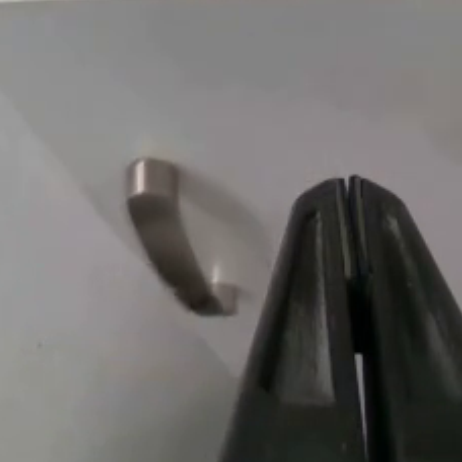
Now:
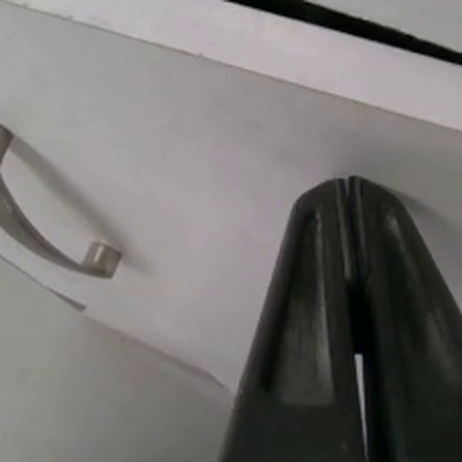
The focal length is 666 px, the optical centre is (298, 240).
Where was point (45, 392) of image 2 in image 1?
[121, 317]
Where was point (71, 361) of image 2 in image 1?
[149, 291]
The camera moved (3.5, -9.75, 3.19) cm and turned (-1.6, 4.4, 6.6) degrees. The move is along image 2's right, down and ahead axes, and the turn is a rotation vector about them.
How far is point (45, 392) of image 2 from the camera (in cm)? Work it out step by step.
Match in image 1: (121, 317)
Lens distortion: small
Without the rotation = (121, 317) rotated by (1.6, -4.4, -6.6) degrees = (75, 323)
Shift in y = 323 - 392 = -69 px
Pixels from centre = 323 - 240 = 83 px
Depth = (focal length · move down - pixels from centre · move ahead) / shift = (666 · (-9.75) - 83 · 3.19) / (-69) = (-6493.5 - 264.77) / (-69) = -6758.27 / (-69) = 97.9 cm
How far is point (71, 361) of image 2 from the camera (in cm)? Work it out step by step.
Match in image 1: (149, 291)
Lens distortion: small
Without the rotation = (149, 291) rotated by (1.6, -4.4, -6.6) degrees = (101, 293)
Shift in y = 293 - 361 = -68 px
Pixels from centre = 293 - 240 = 53 px
Depth = (focal length · move down - pixels from centre · move ahead) / shift = (666 · (-9.75) - 53 · 3.19) / (-68) = (-6493.5 - 169.07) / (-68) = -6662.57 / (-68) = 98.0 cm
